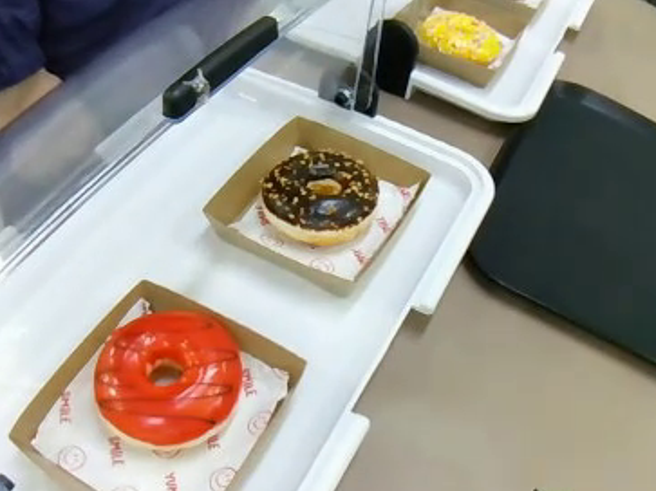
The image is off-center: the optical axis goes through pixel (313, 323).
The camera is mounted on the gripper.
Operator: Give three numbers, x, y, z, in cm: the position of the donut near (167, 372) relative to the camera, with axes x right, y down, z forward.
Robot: (-9.4, 3.1, 41.2)
